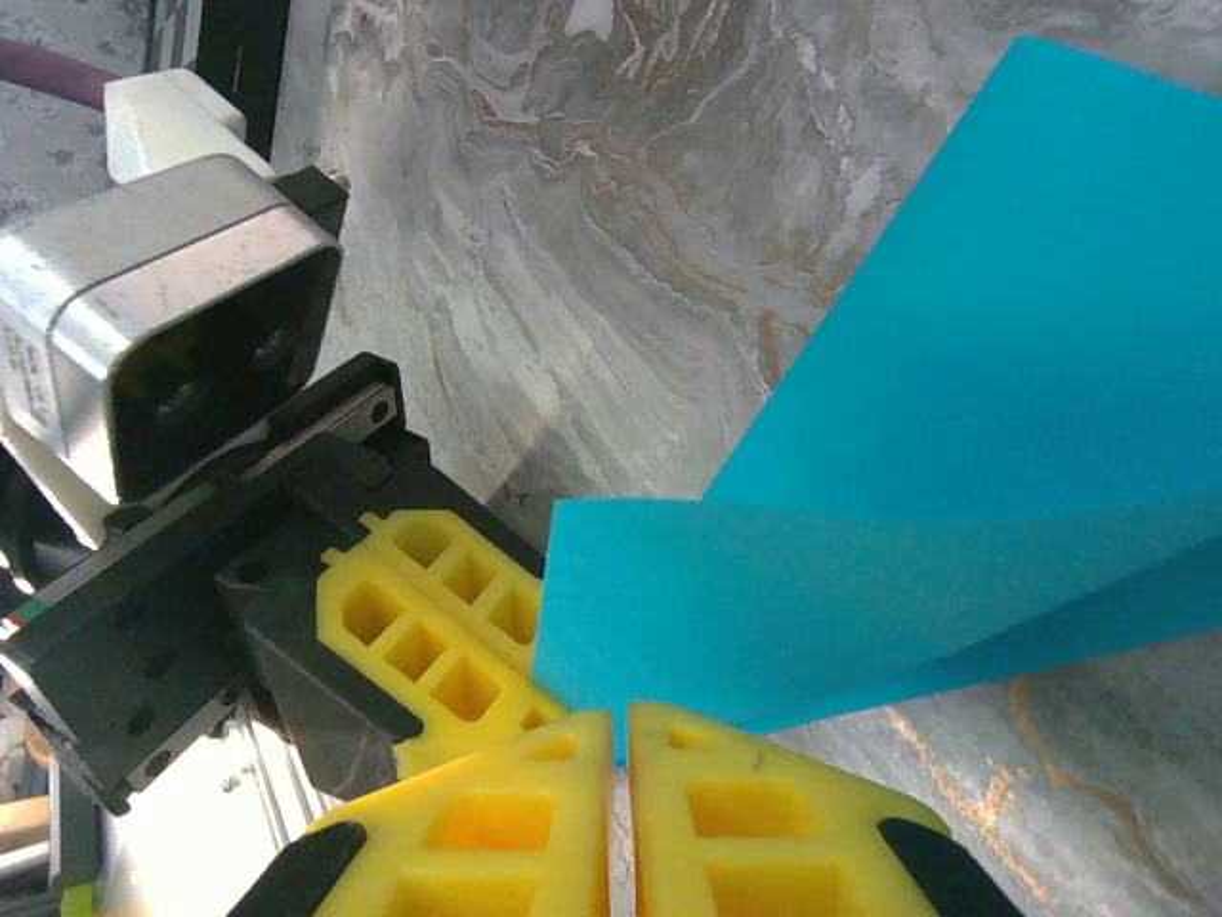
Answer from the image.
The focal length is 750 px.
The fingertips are 4.8 centimeters off the table.
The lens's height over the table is 11.2 centimeters.
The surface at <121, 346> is 9.9 centimeters above the table.
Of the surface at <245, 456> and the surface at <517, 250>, the surface at <517, 250> is lower.
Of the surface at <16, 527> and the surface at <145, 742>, the surface at <145, 742> is lower.
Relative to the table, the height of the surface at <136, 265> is 9.8 centimeters.
